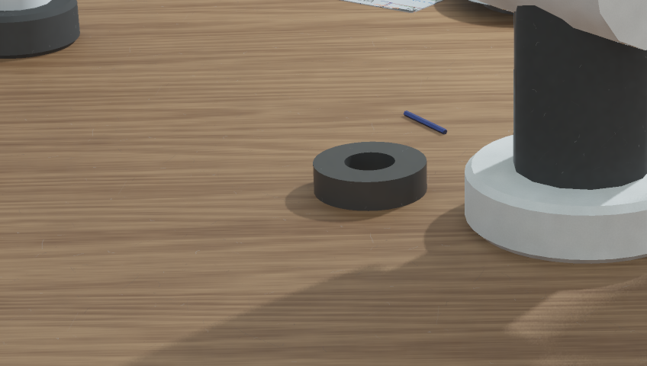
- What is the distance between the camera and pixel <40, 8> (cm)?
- about 139.0 cm
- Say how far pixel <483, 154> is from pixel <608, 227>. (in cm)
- about 11.0 cm
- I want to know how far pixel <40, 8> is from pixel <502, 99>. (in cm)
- about 39.1 cm
